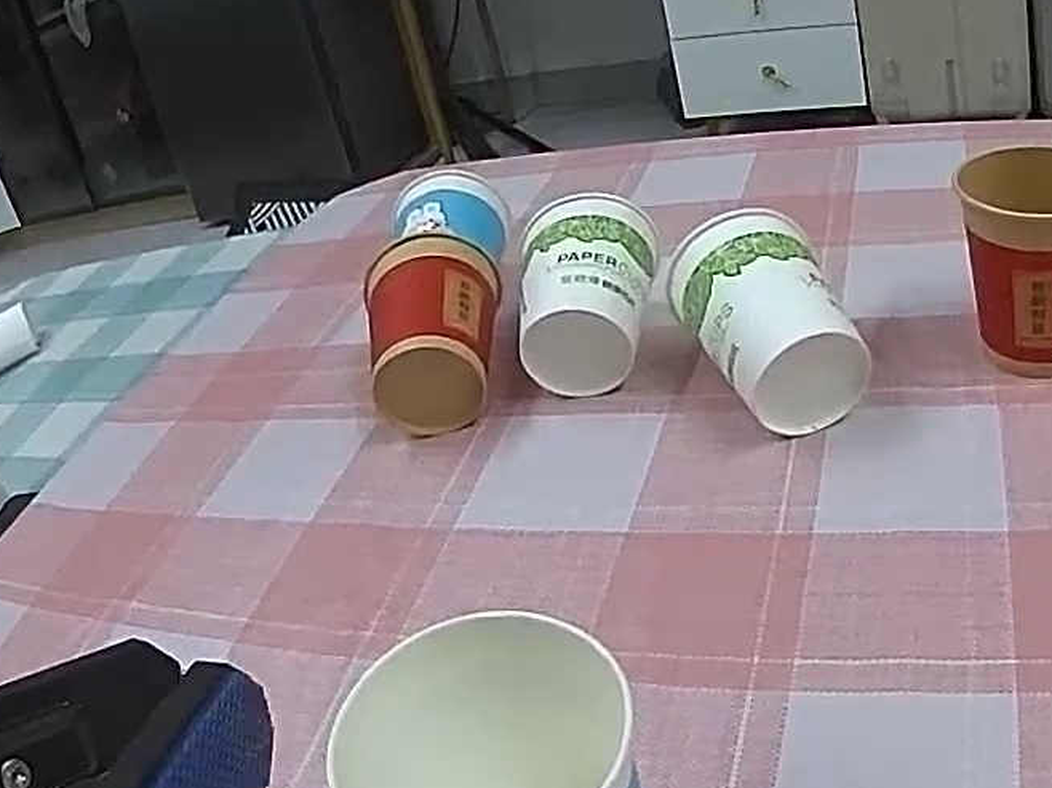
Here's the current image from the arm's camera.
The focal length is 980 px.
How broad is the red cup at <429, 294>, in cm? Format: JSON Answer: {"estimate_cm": 6.0}
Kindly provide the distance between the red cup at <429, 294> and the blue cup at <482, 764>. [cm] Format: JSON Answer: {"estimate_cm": 26.4}
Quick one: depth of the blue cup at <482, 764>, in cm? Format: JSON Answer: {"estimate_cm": 24.9}
